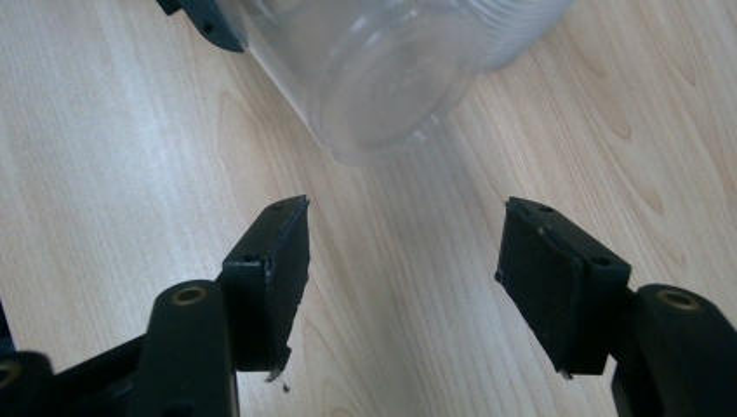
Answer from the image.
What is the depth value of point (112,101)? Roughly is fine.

~19 centimeters

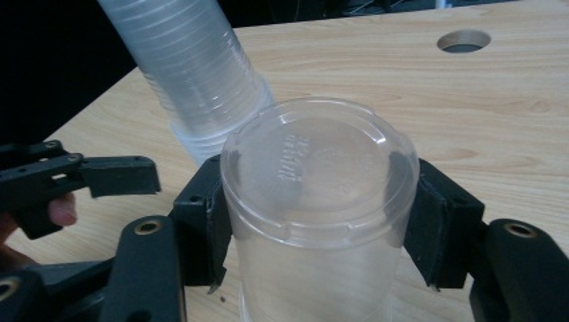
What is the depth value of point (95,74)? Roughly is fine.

~97 centimeters

